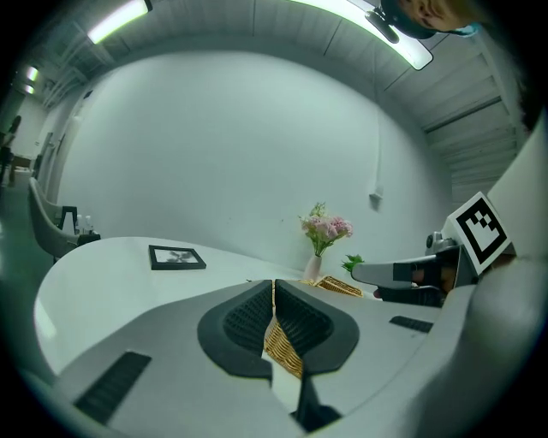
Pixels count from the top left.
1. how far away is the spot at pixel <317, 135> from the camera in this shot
approximately 69.0cm
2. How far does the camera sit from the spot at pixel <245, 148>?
approximately 63.4cm
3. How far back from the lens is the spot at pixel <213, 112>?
approximately 60.6cm
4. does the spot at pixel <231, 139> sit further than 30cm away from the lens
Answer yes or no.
yes
